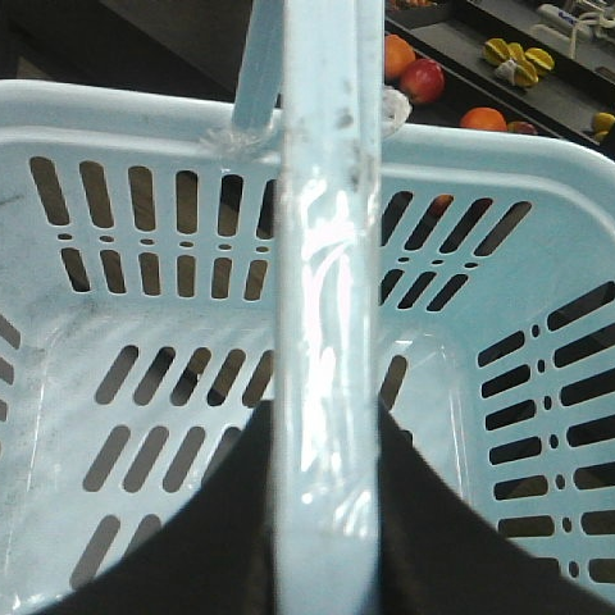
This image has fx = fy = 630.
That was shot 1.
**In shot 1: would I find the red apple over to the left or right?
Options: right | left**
right

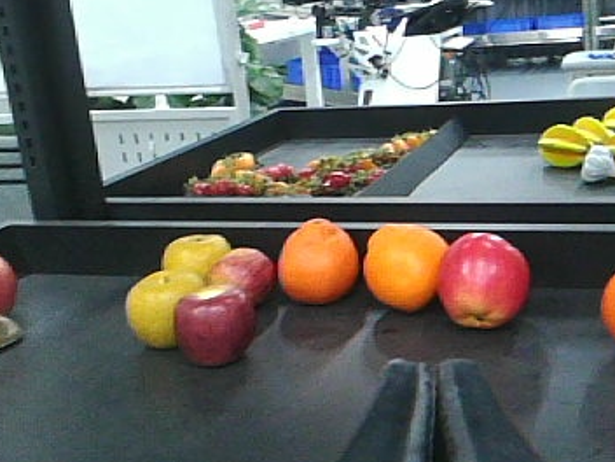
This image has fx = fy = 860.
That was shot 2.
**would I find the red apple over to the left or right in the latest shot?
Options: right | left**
right

